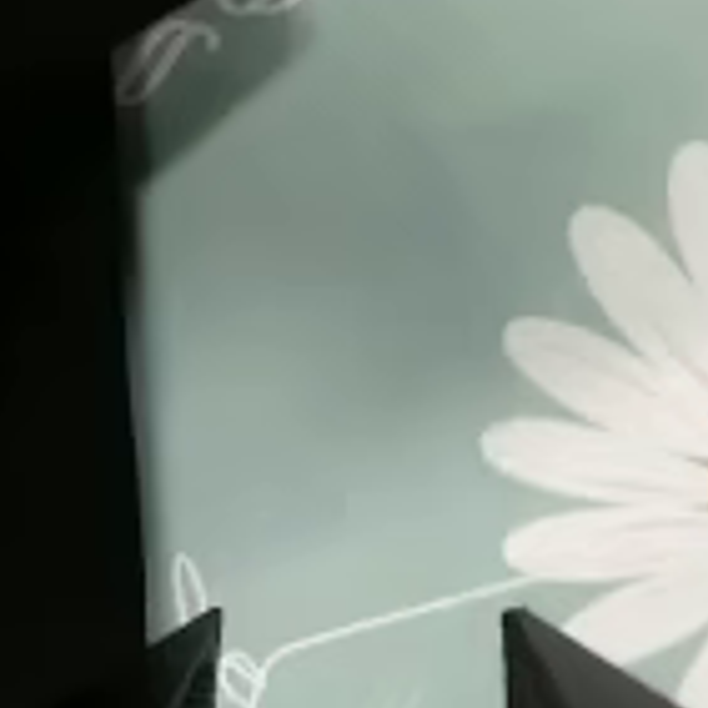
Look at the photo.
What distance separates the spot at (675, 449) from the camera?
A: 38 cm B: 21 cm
B
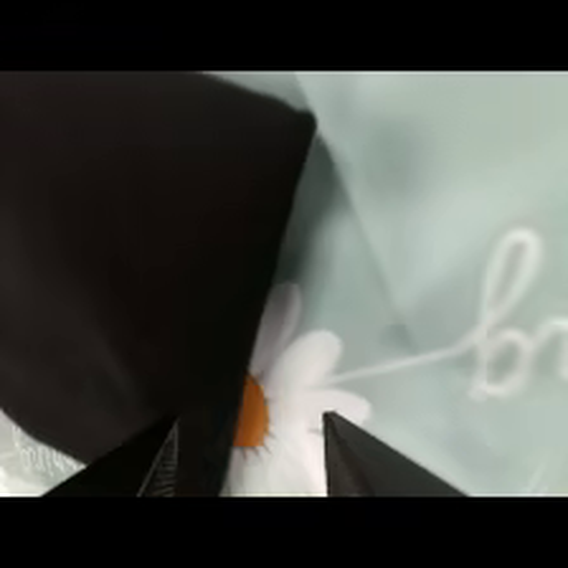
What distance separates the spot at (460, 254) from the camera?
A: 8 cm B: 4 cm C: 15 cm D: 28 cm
C
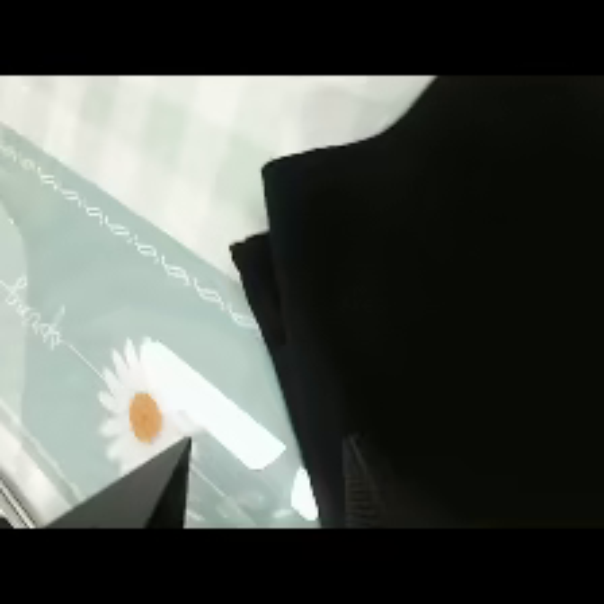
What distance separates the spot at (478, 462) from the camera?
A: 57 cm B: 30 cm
B
